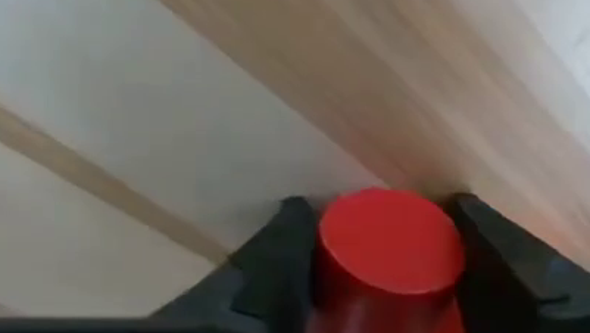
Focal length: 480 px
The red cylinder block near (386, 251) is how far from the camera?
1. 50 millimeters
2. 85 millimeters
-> 2.
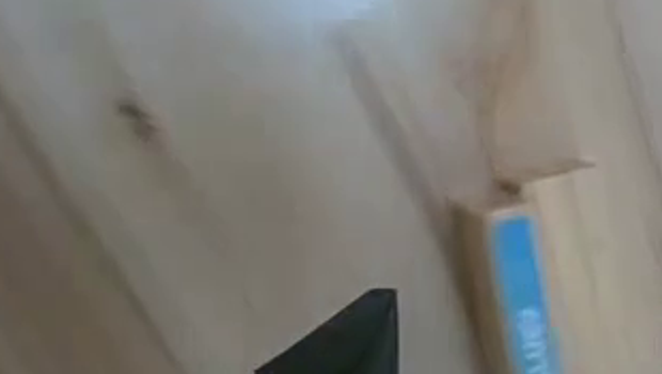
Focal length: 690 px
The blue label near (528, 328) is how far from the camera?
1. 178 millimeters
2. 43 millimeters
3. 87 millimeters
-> 1.
